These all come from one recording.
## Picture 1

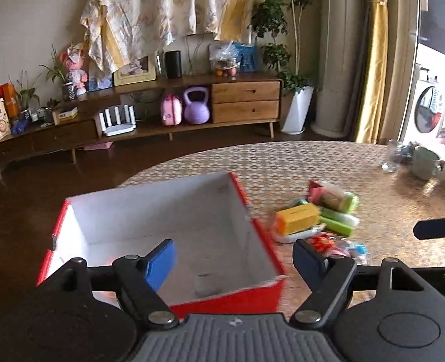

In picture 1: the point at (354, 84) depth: 1676 mm.
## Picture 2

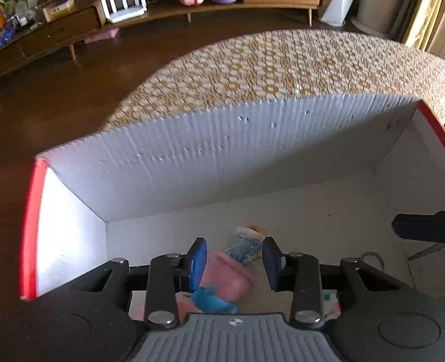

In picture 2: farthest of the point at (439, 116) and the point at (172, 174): The point at (439, 116).
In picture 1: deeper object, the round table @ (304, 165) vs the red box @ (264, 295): The round table.
